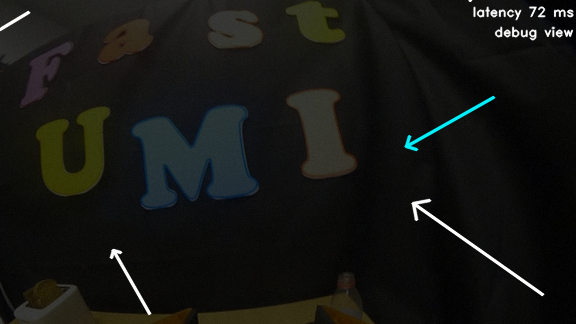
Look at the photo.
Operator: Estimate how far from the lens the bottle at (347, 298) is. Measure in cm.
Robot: It's about 33.8 centimetres away.
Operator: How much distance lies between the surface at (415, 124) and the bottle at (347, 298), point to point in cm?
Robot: The distance is about 64.1 centimetres.
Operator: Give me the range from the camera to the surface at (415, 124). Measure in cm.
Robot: Close to 73.7 centimetres.
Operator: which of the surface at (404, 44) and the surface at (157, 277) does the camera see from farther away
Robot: The more distant is the surface at (404, 44).
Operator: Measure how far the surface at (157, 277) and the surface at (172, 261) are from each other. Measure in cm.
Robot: Looks like 8.0 centimetres.
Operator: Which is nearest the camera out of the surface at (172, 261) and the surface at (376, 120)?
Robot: The surface at (172, 261), by the look of it.
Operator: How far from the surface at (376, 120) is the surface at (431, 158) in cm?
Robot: Roughly 22.1 centimetres.
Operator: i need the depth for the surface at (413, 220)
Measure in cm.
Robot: 66.0 centimetres, roughly.
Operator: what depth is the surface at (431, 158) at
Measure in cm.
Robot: Somewhere near 70.5 centimetres.
